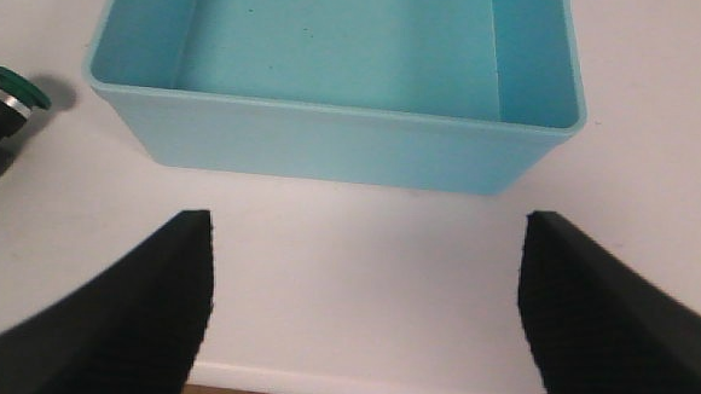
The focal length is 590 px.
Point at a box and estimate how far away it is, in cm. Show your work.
Pixel: (334, 142)
Edge pixels: (108, 14), (568, 14)
Span in the image = 568 - 108 = 460 px
Physical span ≈ 23.5 cm
Distance = focal length * physical span / span in the image = 590 * 23.5 / 460 = 30.1 cm
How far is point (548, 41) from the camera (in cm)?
33.2
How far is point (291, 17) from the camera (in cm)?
41.5
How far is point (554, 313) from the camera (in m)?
0.101
